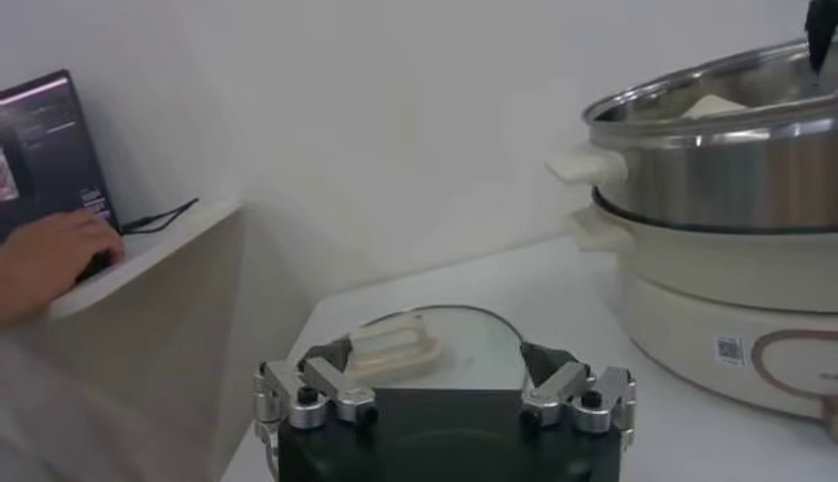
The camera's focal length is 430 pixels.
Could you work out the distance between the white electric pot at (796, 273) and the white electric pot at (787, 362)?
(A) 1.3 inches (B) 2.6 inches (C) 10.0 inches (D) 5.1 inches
B
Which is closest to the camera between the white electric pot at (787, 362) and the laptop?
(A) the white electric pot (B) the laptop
A
